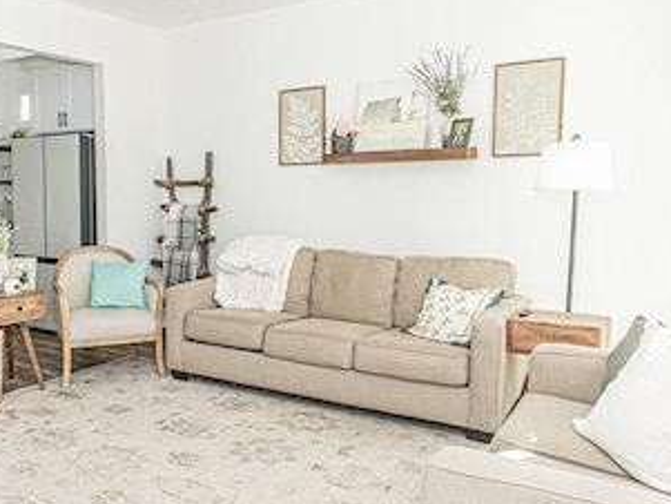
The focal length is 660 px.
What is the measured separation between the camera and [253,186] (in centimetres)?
541

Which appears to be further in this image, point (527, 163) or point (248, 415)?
point (527, 163)

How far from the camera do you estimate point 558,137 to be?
4425mm

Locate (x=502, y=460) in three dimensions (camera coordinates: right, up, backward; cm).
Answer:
(39, -51, -174)

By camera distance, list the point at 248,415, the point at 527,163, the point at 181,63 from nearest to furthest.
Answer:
the point at 248,415
the point at 527,163
the point at 181,63

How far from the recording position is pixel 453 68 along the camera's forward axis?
464 cm

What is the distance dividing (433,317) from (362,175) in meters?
1.42

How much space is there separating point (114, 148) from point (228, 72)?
115 cm

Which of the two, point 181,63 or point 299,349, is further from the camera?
point 181,63

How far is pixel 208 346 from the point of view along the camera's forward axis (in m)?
4.31

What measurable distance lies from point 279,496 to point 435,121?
2.81 meters

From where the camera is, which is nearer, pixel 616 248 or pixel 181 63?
pixel 616 248

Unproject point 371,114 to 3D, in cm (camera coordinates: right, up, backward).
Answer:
(22, 98, -487)

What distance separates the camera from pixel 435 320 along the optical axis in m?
3.99

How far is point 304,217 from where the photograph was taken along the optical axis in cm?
524

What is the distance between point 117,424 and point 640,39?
371 cm

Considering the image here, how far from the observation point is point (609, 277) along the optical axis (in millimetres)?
4364

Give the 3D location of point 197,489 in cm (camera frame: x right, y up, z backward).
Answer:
(-62, -105, -285)

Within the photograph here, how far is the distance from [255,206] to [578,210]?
2344mm

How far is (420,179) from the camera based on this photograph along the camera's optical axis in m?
4.82

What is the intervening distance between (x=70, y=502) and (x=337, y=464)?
1.26 metres

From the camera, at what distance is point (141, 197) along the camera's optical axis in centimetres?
563

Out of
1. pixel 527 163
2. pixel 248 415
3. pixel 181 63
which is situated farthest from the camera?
pixel 181 63
